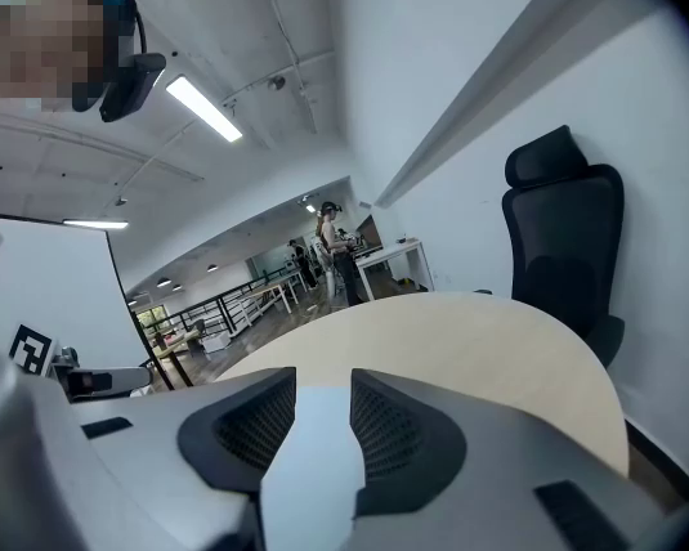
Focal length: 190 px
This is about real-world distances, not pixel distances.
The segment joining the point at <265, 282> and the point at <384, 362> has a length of 15.5 feet.
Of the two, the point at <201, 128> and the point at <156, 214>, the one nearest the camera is the point at <201, 128>.
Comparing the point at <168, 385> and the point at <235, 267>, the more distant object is the point at <235, 267>.
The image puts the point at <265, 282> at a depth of 15.3 feet.
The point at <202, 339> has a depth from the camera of 10.9 feet.
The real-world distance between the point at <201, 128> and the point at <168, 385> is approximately 10.7 feet.
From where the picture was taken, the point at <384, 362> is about 1.4 feet away.
